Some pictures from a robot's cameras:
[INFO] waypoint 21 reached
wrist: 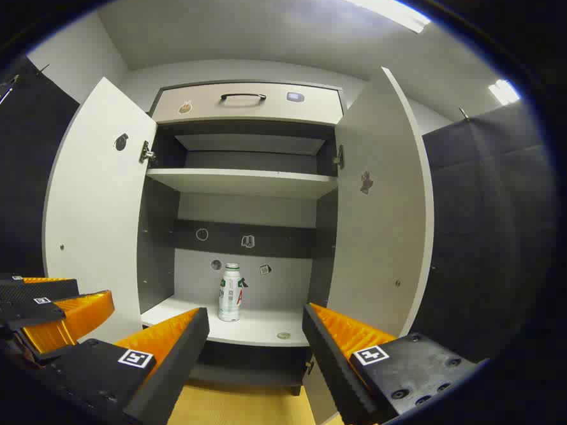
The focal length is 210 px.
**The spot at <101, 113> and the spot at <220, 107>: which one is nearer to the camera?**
The spot at <101, 113>.

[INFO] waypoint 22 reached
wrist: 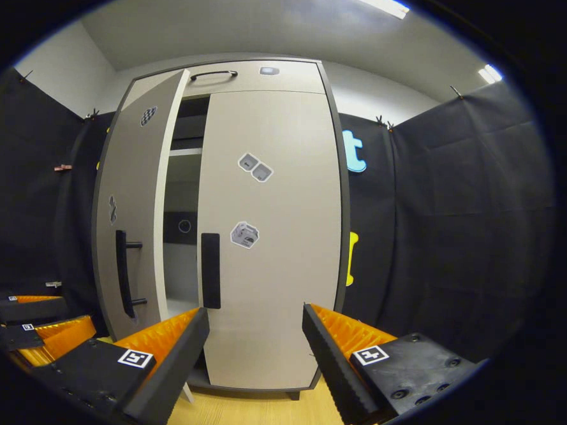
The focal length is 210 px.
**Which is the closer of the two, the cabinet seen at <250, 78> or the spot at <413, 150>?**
The cabinet seen at <250, 78>.

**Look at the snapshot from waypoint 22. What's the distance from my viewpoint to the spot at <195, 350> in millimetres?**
91 millimetres.

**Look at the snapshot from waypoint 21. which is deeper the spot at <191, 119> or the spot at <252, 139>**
The spot at <252, 139>.

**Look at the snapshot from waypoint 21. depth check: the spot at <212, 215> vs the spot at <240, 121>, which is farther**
The spot at <212, 215>.

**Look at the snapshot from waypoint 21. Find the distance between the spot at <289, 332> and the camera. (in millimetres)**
459 millimetres.

